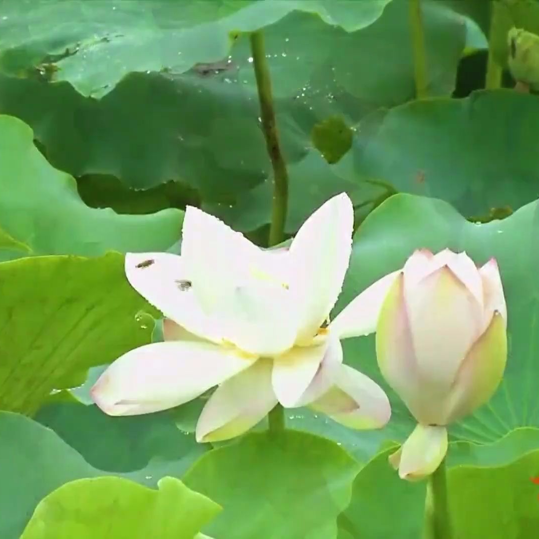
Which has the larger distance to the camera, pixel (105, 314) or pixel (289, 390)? Pixel (105, 314).
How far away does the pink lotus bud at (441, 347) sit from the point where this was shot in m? 1.004 m.
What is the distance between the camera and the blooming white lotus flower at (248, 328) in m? 1.076 m.
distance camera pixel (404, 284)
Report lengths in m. 1.012 m.
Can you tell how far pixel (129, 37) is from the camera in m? 1.820 m.
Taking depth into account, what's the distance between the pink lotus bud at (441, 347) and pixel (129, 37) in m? 0.913 m.
